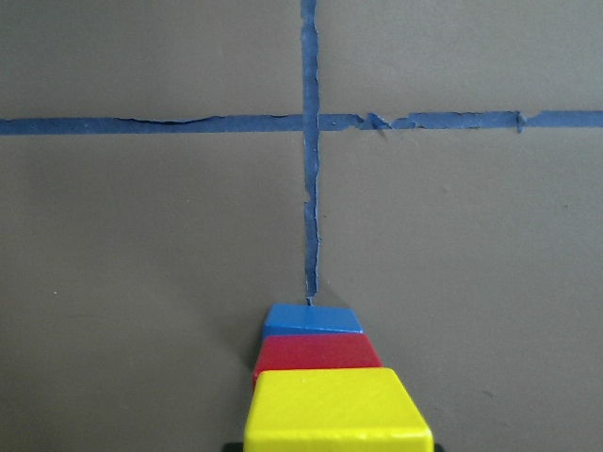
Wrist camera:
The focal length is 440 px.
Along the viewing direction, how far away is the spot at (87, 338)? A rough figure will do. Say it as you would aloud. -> Two hundred sixty-seven millimetres.
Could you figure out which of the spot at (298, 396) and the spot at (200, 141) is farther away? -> The spot at (200, 141).
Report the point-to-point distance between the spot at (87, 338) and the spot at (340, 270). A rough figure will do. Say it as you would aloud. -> One hundred sixty millimetres.
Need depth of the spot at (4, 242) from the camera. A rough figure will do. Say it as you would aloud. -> Two hundred sixty-five millimetres.
